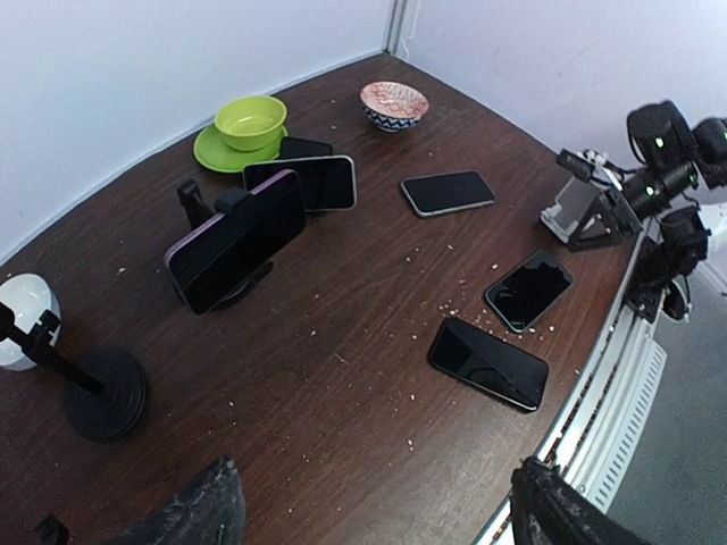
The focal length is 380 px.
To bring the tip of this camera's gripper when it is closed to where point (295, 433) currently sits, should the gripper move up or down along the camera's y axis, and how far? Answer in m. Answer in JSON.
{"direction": "down", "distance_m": 0.099}

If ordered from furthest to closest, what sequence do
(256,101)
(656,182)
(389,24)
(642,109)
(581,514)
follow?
(389,24) → (256,101) → (656,182) → (642,109) → (581,514)

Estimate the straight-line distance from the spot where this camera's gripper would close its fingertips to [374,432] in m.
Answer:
0.304

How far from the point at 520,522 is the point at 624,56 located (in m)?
0.789

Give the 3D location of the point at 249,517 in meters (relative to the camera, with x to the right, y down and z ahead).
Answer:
(-0.122, 0.228, 0.315)

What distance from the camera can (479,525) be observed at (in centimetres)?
34.0

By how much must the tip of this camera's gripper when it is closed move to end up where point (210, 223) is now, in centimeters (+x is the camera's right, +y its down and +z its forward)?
(-12.9, -10.1, 18.7)

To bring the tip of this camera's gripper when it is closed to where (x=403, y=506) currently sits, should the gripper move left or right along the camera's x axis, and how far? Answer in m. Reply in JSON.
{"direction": "right", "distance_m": 0.029}

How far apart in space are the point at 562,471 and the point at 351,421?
25.8cm

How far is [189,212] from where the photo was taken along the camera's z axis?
343 millimetres

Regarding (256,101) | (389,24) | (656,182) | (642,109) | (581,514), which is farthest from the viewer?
(389,24)

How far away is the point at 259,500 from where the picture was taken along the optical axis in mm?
326

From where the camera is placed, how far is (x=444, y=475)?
36.5cm

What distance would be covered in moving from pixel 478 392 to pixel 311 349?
19.7 cm

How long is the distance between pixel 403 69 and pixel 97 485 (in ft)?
3.030

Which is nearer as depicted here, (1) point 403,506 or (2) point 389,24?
(1) point 403,506

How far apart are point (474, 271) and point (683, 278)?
46.5cm

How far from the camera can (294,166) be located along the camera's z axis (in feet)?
1.513

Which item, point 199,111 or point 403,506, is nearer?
point 403,506

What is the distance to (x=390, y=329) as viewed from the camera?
0.445 metres

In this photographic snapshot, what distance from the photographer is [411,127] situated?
0.654m

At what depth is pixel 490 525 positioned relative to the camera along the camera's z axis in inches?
13.40

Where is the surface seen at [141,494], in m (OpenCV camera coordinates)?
(-0.239, 0.216, 0.303)

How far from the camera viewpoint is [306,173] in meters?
0.465

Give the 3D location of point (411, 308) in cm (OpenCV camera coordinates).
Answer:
(4.6, 2.9, 46.3)

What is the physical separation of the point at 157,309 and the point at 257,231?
19.7cm

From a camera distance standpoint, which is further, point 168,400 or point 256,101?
point 256,101
